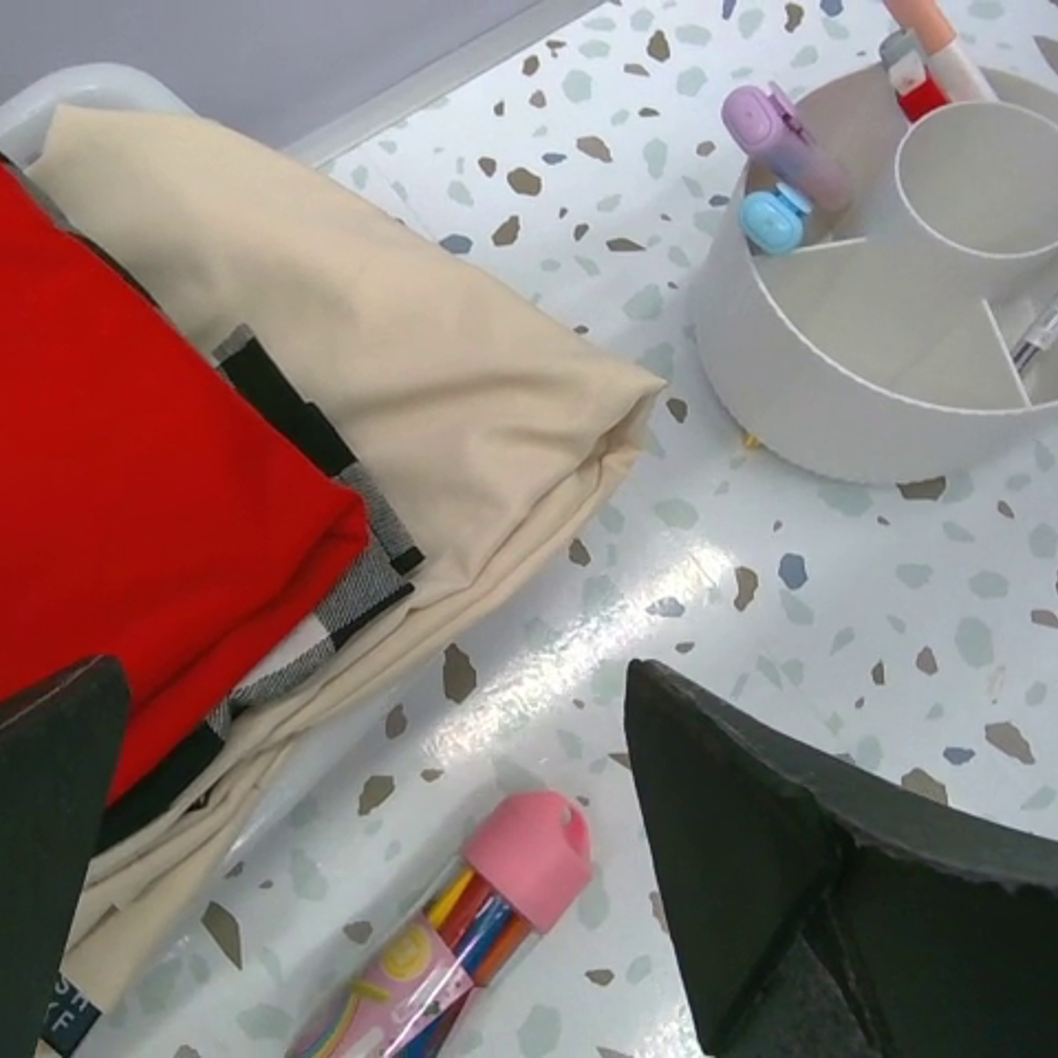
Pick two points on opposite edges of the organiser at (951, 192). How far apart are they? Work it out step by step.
Real size ≈ 14.1 cm
Edges: (900, 111), (900, 481)
Apparent size = 481 - 111 = 370 px
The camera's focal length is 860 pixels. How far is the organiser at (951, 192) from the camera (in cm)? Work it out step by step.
Depth = focal length * real size / apparent size = 860 * 14.1 / 370 = 32.8 cm
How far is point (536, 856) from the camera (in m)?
0.30
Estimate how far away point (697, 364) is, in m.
0.39
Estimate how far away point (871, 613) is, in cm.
35.7
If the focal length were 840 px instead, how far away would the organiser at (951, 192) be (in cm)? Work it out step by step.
Depth = focal length * real size / apparent size = 840 * 14.1 / 370 = 32.0 cm
